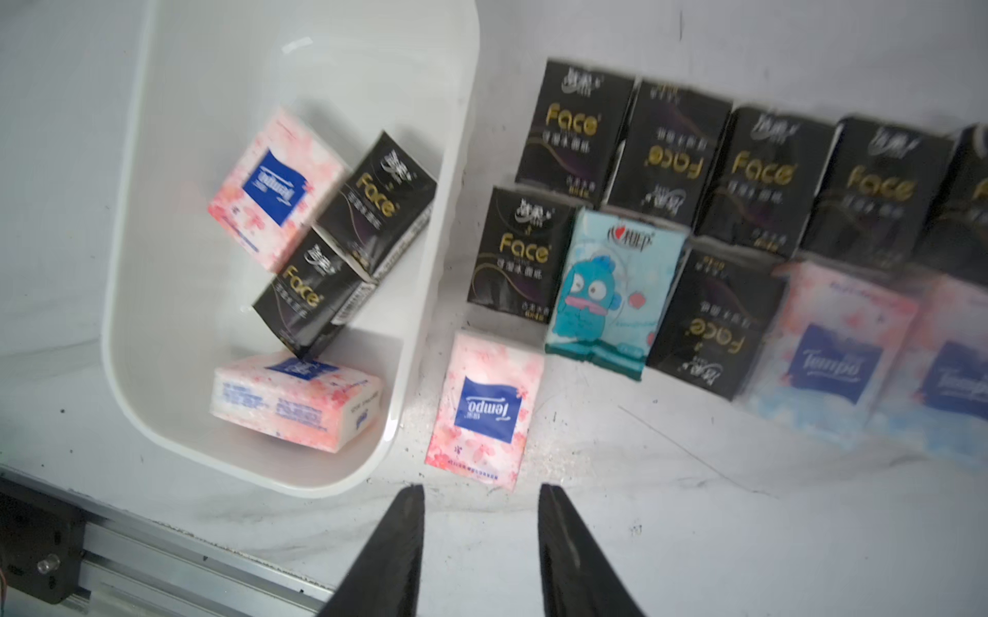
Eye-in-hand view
If the frame were rotated by two half-turns, where would the pink tissue packet at pixel [272, 196] sit relative to the pink-and-white soft tissue packet at pixel [492, 374], right or left?
=> left
Looking at the front of a transparency of this image, is the pink-and-white soft tissue packet at pixel [492, 374] on the left or right of the pink tissue packet at pixel [272, 196]?
=> right
